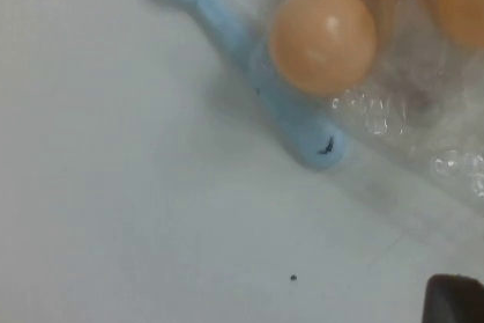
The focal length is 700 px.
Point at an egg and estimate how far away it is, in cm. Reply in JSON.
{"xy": [324, 29], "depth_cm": 27.5}
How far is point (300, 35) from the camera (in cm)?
27.8
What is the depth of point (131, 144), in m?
0.360
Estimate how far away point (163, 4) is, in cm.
35.8
